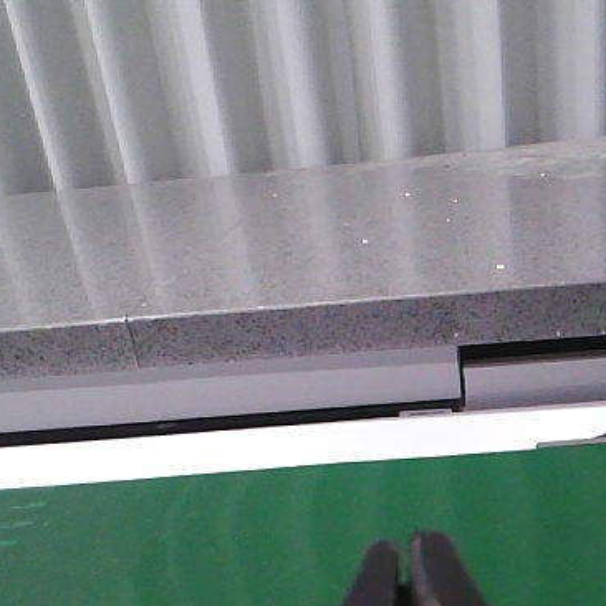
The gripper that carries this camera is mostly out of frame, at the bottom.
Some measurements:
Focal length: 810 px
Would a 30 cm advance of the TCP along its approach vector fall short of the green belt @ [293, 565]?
no
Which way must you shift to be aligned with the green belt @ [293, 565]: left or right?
left
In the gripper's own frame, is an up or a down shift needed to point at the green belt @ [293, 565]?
down
